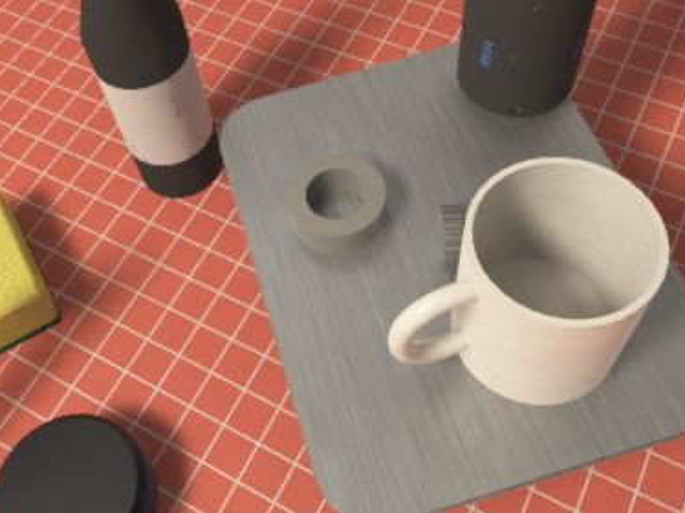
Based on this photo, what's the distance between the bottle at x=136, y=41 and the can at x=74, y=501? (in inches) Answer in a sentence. The distance separating the bottle at x=136, y=41 and the can at x=74, y=501 is roughly 9.7 inches.
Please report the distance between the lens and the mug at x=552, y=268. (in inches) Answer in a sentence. The picture puts the mug at x=552, y=268 at a depth of 16.4 inches.
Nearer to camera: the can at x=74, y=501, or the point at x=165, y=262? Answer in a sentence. Checking the can at x=74, y=501 against the point at x=165, y=262, the one with less depth is the can at x=74, y=501.
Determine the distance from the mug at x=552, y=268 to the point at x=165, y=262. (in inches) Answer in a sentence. The direct distance between the mug at x=552, y=268 and the point at x=165, y=262 works out to 9.9 inches.
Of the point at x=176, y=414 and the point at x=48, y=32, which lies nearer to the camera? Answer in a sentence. Weighing the point at x=176, y=414 against the point at x=48, y=32 for camera distance, the nearer is the point at x=176, y=414.
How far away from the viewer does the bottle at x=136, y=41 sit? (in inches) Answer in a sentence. From the viewpoint of this photo, the bottle at x=136, y=41 is 17.1 inches away.
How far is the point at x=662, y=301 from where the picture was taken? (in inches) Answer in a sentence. The distance between the camera and the point at x=662, y=301 comes out to 16.1 inches.
